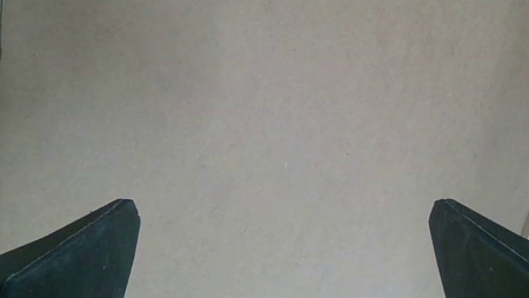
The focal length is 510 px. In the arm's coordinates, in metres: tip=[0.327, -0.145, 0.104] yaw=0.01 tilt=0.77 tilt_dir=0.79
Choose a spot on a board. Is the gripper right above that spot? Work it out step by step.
Board: at (303, 26)
Going straight down, the gripper lands at: (169, 121)
Offset right in the picture: about 0.069 m
Offset up in the picture: about 0.035 m
Picture right, in the arm's axes = (cos(yaw), sin(yaw)) = (cos(0.01), sin(0.01)) = (1.000, 0.010)
Picture up, in the arm's axes = (-sin(yaw), cos(yaw)) = (-0.010, 1.000)
Move = offset right * picture right + offset up * picture up = 0.069 * (1.000, 0.010) + 0.035 * (-0.010, 1.000) = (0.069, 0.036) m
Target = tip + move = (0.327, -0.145) + (0.069, 0.036) = (0.396, -0.109) m
Distance to move = sqrt(0.069^2 + 0.036^2) = 0.078 m
Lined up (within 0.02 m)? 0.078 >= 0.02, so no
